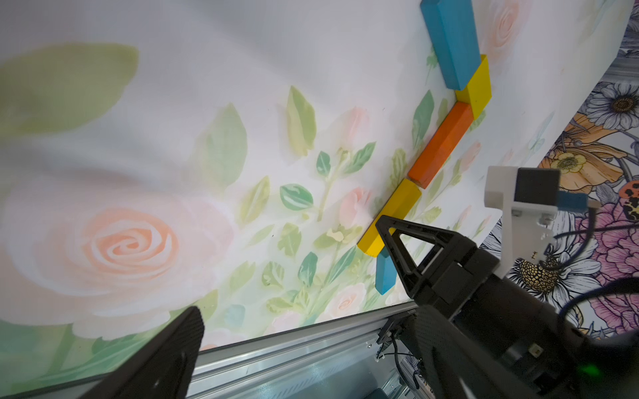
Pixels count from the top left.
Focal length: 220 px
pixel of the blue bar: (384, 273)
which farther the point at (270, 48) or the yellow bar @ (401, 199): The yellow bar @ (401, 199).
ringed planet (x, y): Not in view.
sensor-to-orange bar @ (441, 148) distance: 231 millimetres.
